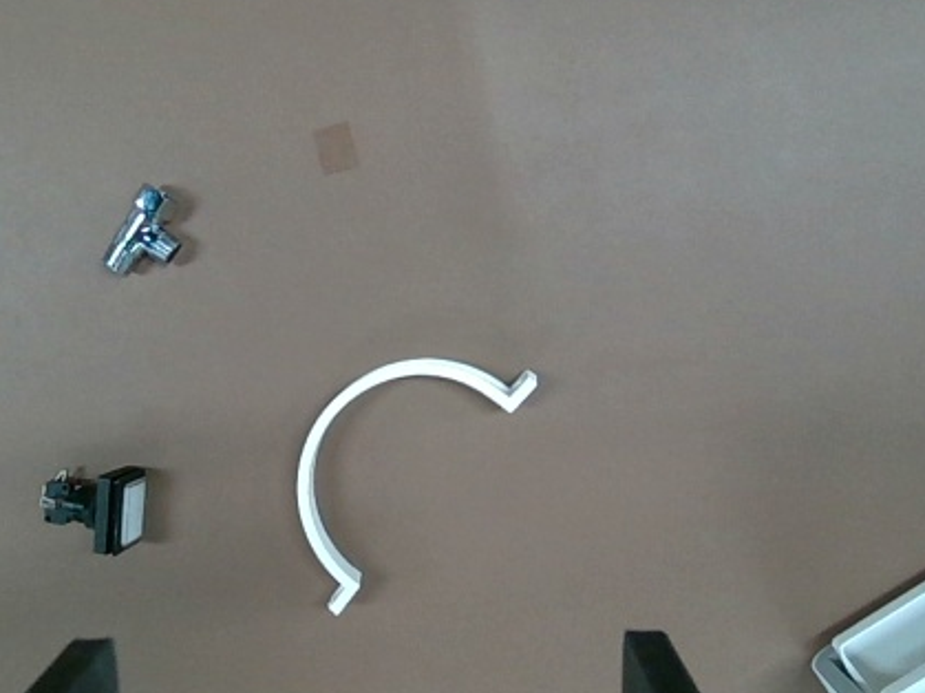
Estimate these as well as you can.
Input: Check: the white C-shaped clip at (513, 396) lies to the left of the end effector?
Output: No.
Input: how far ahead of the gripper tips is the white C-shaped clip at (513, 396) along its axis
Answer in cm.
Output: Approximately 37.3 centimeters.
